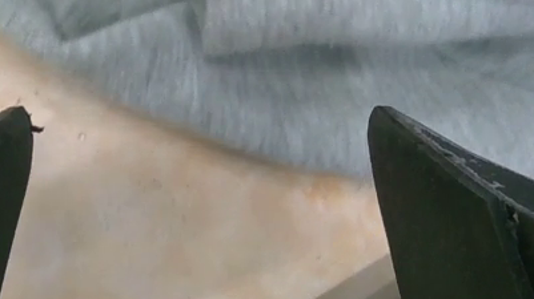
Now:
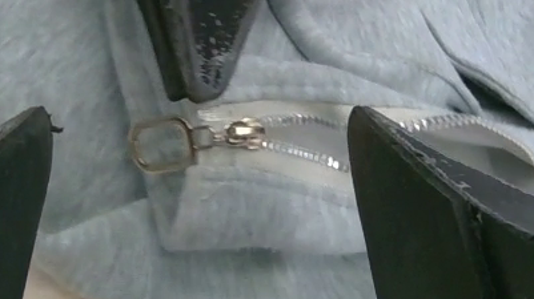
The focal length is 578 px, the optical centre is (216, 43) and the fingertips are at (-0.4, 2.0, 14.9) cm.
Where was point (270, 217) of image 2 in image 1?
[318, 5]
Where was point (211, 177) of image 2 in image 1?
out of view
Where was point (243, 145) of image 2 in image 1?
out of view
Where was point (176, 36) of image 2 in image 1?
out of view
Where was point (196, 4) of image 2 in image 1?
out of view
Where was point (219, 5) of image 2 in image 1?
out of view
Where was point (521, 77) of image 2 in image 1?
out of view
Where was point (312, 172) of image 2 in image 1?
out of view
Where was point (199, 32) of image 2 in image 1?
out of view
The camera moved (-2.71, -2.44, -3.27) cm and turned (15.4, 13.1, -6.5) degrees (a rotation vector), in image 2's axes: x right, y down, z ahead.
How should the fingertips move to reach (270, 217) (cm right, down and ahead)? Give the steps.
Match in image 1: (318, 5)
Lens distortion: small
Corrected for the turn = (318, 5) rotated by (-15.4, -13.1, 6.5) degrees = (180, 166)
Shift in x = 180 − 270 = -90 px
Pixels from centre = 180 − 216 = -36 px
Depth = (focal length × move right − pixels from centre × move ahead) ÷ shift = (578 × (-2.71) − (-36) × (-3.27)) ÷ (-90) = (-1566.38 − 117.72) ÷ (-90) = -1684.1 ÷ (-90) = 18.7 cm
Right of the camera = (x − centre x) × depth ÷ focal length = (270 − 216) × 18.7 ÷ 578 = 1.7 cm
Down from the camera = (y − centre y) × depth ÷ focal length = (217 − 43) × 18.7 ÷ 578 = 5.6 cm
From the fingertips = (right, down, depth) − fingertips = (1.7, 5.6, 18.7) − (-0.4, 2.0, 14.9) = (2.1, 3.6, 3.8) cm
Between the fingers? no
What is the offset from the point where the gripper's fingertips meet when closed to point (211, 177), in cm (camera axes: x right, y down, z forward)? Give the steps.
Match in image 1: out of view, so can't triangulate
Depth ≈ 18.6 cm
Right of the camera = (x − centre x) × depth ÷ focal length = (211 − 216) × 18.6 ÷ 578 = -0.2 cm
Down from the camera = (y − centre y) × depth ÷ focal length = (177 − 43) × 18.6 ÷ 578 = 4.3 cm
From the fingertips = (right, down, depth) − fingertips = (-0.2, 4.3, 18.6) − (-0.4, 2.0, 14.9) = (0.2, 2.3, 3.7) cm
Between the fingers? no
